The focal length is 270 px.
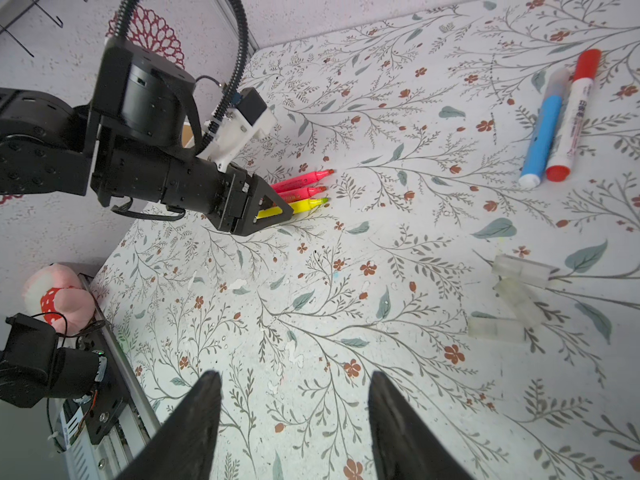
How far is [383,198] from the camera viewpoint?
1.095ft

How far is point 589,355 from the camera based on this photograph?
0.680 feet

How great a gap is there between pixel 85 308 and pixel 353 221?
52.1 centimetres

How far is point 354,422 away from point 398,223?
7.45 inches

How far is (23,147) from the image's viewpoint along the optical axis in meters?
0.17

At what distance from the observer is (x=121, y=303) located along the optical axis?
46.9 cm

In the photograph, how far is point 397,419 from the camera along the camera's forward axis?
74 millimetres

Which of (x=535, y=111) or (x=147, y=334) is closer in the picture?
(x=535, y=111)

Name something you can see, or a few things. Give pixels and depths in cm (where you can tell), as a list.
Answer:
- blue pen (544, 137): 27.3 cm
- clear caps (515, 299)
- table (313, 428): 25.4 cm
- white pen (573, 116): 26.9 cm

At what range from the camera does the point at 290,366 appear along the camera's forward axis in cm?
28.9

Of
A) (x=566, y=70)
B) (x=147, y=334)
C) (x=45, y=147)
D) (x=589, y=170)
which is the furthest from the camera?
(x=147, y=334)

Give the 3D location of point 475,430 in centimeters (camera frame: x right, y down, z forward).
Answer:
(11.2, 13.1, 21.2)

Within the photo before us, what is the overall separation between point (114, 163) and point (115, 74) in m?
0.07

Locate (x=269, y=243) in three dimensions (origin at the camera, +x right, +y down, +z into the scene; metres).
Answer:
(-0.075, 0.004, 0.380)

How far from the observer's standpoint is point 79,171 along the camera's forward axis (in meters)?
0.19

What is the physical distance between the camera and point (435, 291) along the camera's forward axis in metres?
0.27

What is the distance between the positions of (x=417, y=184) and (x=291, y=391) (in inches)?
10.04

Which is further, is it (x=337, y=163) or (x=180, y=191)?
(x=337, y=163)
